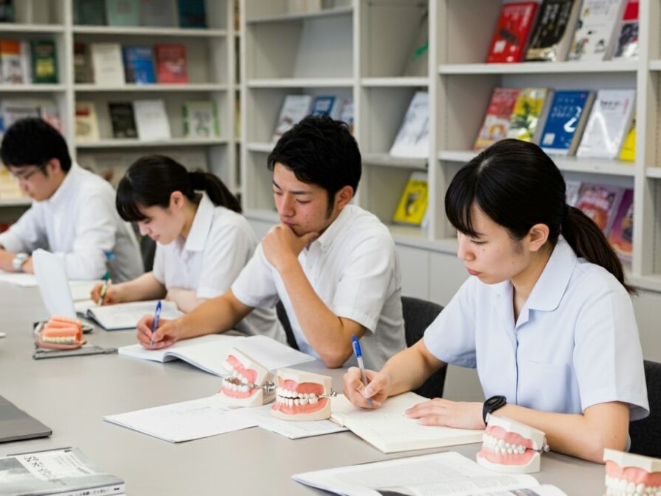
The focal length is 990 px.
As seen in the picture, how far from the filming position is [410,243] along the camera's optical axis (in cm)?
398

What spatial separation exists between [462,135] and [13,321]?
1928 millimetres

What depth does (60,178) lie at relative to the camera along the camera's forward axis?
3890 mm

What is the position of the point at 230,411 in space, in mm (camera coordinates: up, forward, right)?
(-309, 1863, -188)

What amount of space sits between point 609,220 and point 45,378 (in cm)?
209

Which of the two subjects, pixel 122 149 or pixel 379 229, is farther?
pixel 122 149

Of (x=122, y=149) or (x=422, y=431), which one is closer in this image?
(x=422, y=431)

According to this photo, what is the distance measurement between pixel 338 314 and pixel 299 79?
2.62 m

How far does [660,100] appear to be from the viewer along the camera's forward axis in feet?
9.90

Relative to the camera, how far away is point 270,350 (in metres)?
2.34

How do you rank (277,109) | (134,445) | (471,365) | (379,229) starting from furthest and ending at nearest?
(277,109)
(379,229)
(471,365)
(134,445)

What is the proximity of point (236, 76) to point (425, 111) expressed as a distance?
2.01 meters

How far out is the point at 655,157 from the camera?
305cm

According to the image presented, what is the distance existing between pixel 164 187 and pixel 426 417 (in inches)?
54.8

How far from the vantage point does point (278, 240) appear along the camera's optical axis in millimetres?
2444

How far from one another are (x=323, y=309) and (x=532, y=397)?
0.62 meters

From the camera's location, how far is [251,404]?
74.4 inches

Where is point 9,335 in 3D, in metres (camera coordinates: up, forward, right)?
(-0.23, 2.60, -0.85)

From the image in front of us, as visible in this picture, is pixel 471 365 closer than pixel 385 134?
Yes

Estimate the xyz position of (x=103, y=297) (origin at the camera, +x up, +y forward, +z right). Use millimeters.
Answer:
(-153, 3037, -699)

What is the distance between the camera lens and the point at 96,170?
573 centimetres

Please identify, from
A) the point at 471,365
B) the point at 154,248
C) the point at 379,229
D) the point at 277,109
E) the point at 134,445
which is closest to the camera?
the point at 134,445

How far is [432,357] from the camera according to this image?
205 cm
